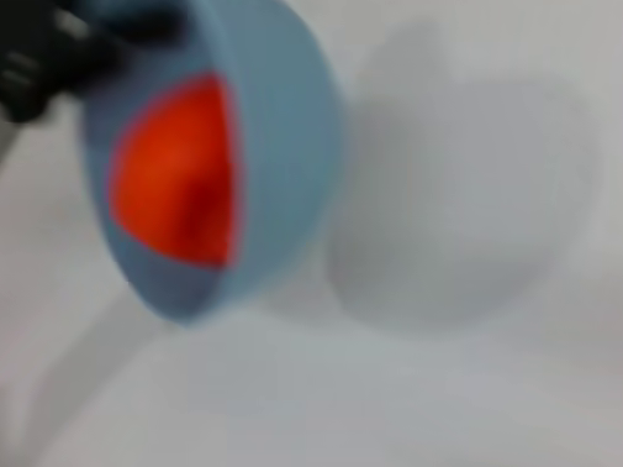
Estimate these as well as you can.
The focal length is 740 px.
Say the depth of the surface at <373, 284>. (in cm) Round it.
37
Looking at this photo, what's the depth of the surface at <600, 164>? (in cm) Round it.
32
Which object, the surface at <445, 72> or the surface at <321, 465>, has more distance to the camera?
surface at <445, 72>
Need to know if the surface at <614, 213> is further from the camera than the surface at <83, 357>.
no
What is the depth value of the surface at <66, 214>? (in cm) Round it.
63
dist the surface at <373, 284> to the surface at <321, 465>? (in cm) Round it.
9
